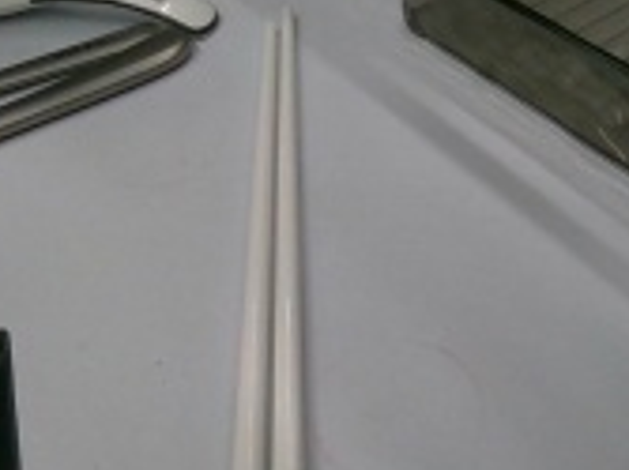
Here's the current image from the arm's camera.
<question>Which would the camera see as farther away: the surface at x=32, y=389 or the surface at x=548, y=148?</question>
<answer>The surface at x=548, y=148</answer>
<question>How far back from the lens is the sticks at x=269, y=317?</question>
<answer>Around 207 mm</answer>
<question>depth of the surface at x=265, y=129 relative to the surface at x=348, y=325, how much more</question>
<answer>Around 55 mm</answer>
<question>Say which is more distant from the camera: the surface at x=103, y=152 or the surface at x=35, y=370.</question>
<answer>The surface at x=103, y=152</answer>
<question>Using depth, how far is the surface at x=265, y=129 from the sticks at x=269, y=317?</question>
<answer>Around 74 mm</answer>
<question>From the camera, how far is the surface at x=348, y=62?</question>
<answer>Around 274 mm</answer>
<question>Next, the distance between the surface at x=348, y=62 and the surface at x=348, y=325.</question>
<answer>Around 107 mm</answer>
